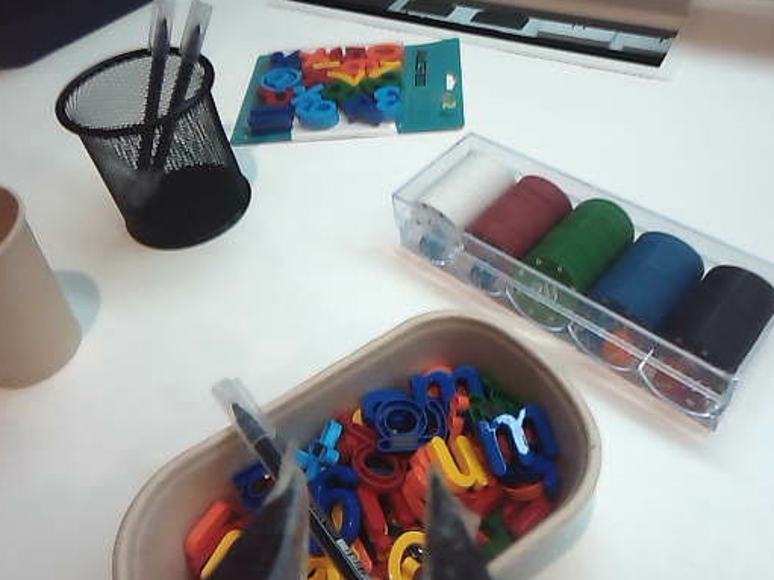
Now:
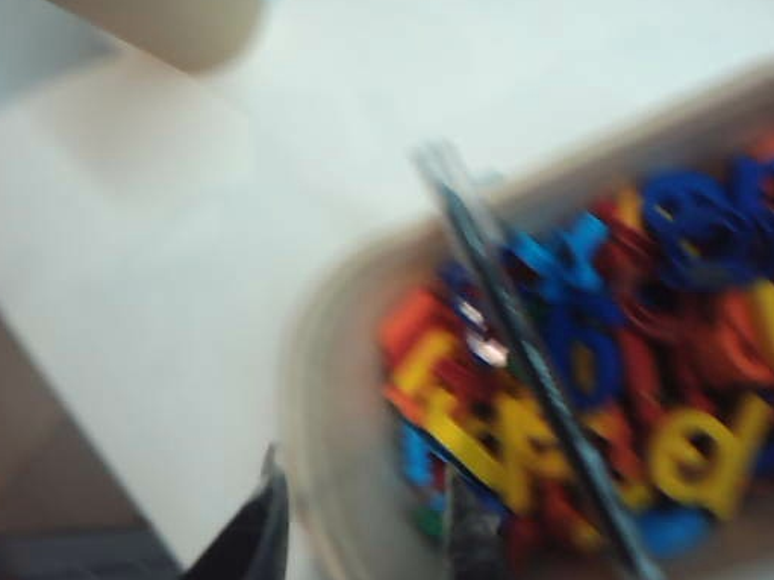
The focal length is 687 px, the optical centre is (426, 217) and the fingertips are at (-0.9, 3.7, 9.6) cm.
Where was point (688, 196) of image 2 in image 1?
[387, 399]
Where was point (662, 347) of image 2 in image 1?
[382, 495]
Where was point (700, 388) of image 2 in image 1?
[408, 517]
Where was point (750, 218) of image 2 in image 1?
[422, 406]
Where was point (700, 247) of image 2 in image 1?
[398, 427]
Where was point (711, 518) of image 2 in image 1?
out of view
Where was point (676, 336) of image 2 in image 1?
[390, 485]
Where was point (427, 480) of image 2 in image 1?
out of view
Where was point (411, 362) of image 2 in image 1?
[212, 558]
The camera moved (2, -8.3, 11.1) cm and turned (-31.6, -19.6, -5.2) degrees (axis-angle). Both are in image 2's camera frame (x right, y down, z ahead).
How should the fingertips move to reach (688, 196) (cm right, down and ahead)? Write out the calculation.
Same point in image 1: (387, 399)
Lens distortion: small
Corrected for the turn = (387, 399) rotated by (31.6, 19.6, 5.2) degrees = (635, 13)
Shift in y = 13 - 196 = -183 px
Pixels from centre = 13 - 217 = -204 px
Depth = (focal length * move down - pixels from centre * move ahead) / shift = (687 * (-8.3) - (-204) * 11.1) / (-183) = (-5702.1 - (-2264.4)) / (-183) = -3437.7 / (-183) = 18.8 cm
Right of the camera = (x - centre x) * depth / focal length = (688 - 426) * 18.8 / 687 = 7.2 cm
Down from the camera = (y - centre y) * depth / focal length = (196 - 217) * 18.8 / 687 = -0.6 cm
Offset = (right, down, depth) - fingertips = (7.2, -0.6, 18.8) - (-0.9, 3.7, 9.6) = (8.1, -4.3, 9.2) cm
Between the fingers? no
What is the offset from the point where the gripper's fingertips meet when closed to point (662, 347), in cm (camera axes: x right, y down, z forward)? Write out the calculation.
Same point in image 1: (382, 495)
Lens distortion: small
Corrected for the turn = (382, 495) rotated by (31.6, 19.6, 5.2) degrees = (616, 107)
Shift in y = 107 - 347 = -240 px
Pixels from centre = 107 - 217 = -110 px
Depth = (focal length * move down - pixels from centre * move ahead) / shift = (687 * (-8.3) - (-110) * 11.1) / (-240) = (-5702.1 - (-1221)) / (-240) = -4481.1 / (-240) = 18.7 cm
Right of the camera = (x - centre x) * depth / focal length = (662 - 426) * 18.7 / 687 = 6.4 cm
Down from the camera = (y - centre y) * depth / focal length = (347 - 217) * 18.7 / 687 = 3.5 cm
Offset = (right, down, depth) - fingertips = (6.4, 3.5, 18.7) - (-0.9, 3.7, 9.6) = (7.3, -0.2, 9.1) cm
Between the fingers? no
